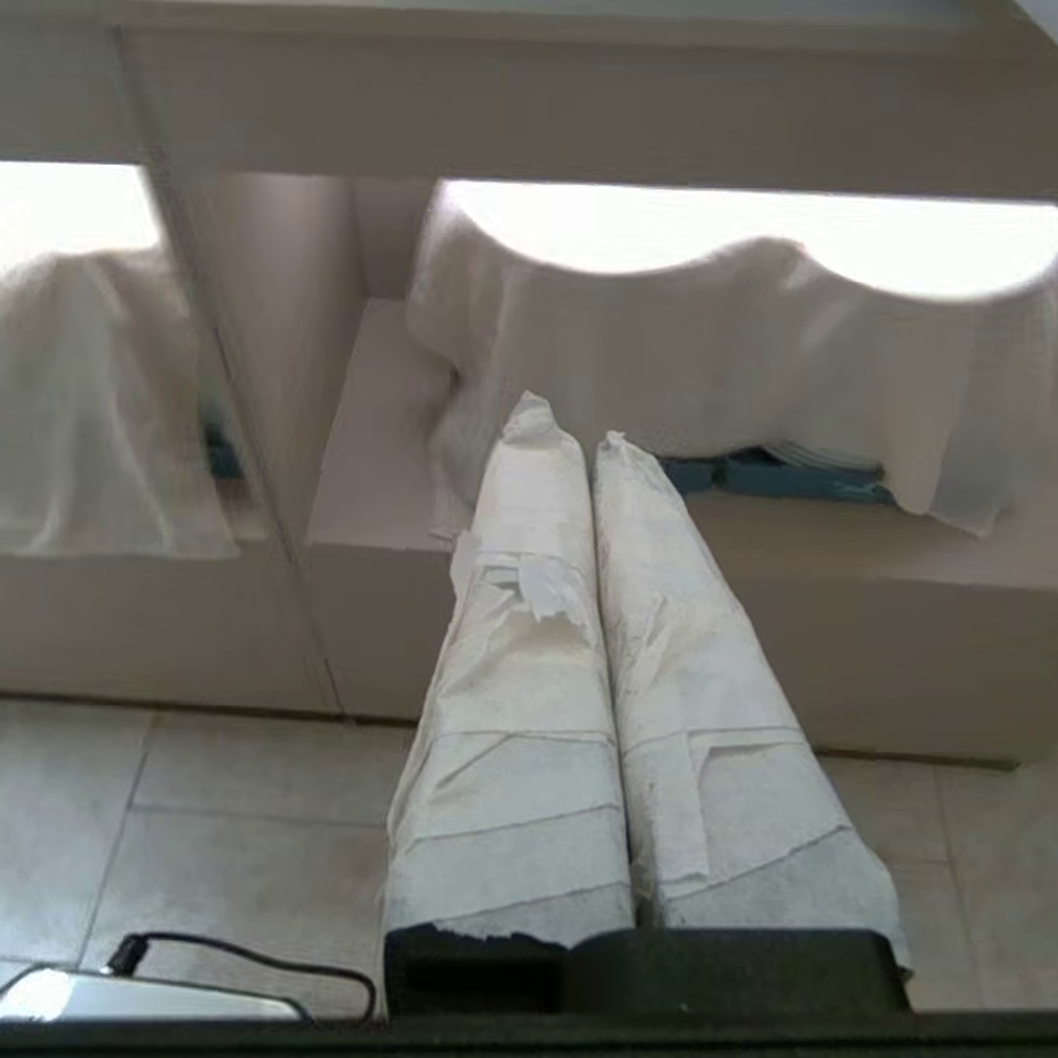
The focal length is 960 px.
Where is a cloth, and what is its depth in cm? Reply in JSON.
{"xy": [848, 328], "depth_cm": 74.6}
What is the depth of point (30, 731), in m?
1.209
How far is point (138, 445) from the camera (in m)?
0.853
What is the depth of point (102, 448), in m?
0.858
